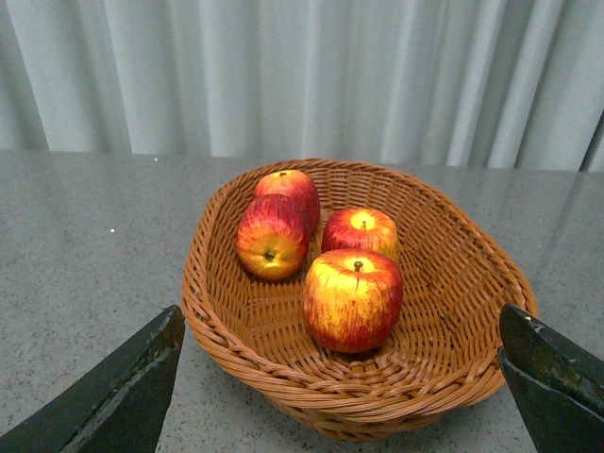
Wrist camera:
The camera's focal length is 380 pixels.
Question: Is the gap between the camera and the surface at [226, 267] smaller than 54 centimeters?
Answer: Yes

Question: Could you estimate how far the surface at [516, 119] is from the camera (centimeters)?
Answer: Roughly 62.6 centimeters

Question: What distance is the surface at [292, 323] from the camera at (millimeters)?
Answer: Roughly 294 millimeters

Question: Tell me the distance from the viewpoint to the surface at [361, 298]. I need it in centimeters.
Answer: Roughly 22.8 centimeters

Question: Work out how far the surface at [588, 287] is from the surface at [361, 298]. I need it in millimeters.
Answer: Roughly 284 millimeters

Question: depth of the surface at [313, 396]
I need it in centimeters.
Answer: Roughly 17.2 centimeters

